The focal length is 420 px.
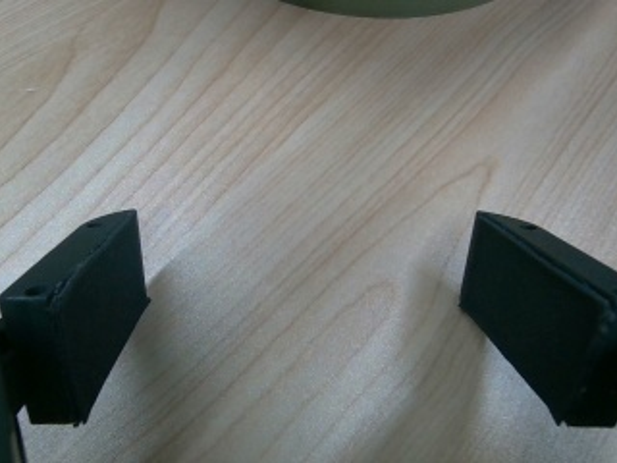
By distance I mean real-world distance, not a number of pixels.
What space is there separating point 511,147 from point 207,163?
0.089 m

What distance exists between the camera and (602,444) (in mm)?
89

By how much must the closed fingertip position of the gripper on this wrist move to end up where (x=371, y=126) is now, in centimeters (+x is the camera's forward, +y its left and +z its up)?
(1.3, -1.9, 3.9)

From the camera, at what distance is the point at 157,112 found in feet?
0.405

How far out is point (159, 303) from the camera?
3.85 inches

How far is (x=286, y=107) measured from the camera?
0.420 feet

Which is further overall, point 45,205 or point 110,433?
point 45,205

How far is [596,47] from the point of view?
151mm

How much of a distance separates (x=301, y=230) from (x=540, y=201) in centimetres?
6.6

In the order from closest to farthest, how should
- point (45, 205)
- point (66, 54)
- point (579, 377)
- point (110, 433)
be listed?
point (579, 377)
point (110, 433)
point (45, 205)
point (66, 54)

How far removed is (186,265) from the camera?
103mm

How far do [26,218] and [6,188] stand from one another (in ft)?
0.041

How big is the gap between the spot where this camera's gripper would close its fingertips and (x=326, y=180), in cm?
2.3

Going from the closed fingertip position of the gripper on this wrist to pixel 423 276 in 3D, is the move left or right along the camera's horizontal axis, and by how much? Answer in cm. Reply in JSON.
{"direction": "right", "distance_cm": 2.9}

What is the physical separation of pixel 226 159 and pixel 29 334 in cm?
7.2

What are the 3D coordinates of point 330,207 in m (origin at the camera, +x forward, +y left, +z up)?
(0.114, -0.006, 0.006)

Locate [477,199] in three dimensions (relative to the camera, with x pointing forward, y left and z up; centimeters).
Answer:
(11.9, -4.6, 0.9)

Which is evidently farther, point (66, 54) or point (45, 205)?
point (66, 54)

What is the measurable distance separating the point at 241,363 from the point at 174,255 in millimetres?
32

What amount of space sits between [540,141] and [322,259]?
76 millimetres

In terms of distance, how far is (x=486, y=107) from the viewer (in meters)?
0.134

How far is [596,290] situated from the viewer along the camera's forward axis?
63mm

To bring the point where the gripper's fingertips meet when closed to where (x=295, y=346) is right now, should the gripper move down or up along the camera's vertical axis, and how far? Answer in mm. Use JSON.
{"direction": "down", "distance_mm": 19}

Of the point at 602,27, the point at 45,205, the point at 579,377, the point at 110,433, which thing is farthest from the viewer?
the point at 602,27

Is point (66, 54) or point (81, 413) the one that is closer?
point (81, 413)

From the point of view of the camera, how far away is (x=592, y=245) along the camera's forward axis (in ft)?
0.378

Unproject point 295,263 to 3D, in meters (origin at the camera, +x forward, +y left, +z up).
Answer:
(0.106, 0.003, -0.008)
